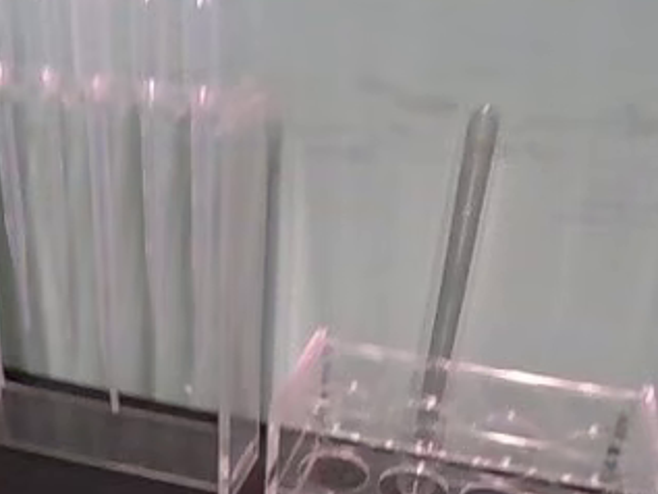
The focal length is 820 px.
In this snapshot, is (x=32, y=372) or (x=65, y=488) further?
(x=32, y=372)

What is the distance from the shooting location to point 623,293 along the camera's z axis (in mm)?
361

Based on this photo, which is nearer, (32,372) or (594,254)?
(594,254)

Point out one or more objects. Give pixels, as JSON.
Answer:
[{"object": "low clear rack", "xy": [463, 482]}]

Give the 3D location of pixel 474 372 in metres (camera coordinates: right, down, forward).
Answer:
(0.069, 0.060, 0.382)

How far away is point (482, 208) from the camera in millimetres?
366

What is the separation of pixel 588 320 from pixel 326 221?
0.422 feet

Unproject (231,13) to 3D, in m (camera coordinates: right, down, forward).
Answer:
(-0.042, -0.100, 0.368)

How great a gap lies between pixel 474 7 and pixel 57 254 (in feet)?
0.792

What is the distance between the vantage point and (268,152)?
0.384 metres

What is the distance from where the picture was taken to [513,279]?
37.3 centimetres

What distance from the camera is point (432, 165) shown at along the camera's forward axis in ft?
1.200

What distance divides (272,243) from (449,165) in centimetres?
9.4

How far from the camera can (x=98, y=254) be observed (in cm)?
42.1

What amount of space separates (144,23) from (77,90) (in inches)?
1.51

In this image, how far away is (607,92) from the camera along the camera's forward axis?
33.6 cm

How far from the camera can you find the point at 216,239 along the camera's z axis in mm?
400
